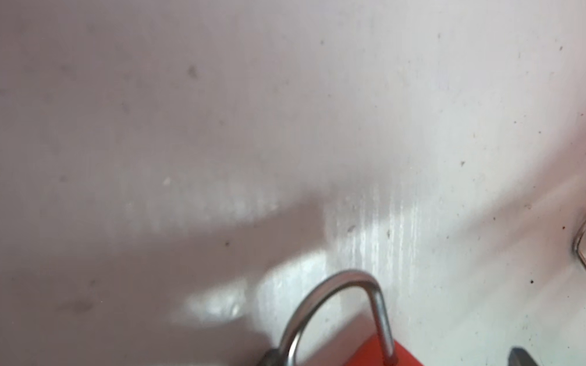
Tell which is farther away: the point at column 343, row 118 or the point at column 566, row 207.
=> The point at column 566, row 207
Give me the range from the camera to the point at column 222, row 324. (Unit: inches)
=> 3.7 inches
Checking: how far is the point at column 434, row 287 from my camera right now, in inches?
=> 5.3 inches
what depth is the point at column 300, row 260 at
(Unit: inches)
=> 3.9 inches
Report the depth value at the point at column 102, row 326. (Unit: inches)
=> 3.2 inches
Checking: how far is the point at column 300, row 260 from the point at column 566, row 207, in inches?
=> 6.8 inches
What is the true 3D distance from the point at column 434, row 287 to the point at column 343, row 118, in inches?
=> 3.0 inches
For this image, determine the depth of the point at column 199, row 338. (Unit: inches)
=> 3.6 inches
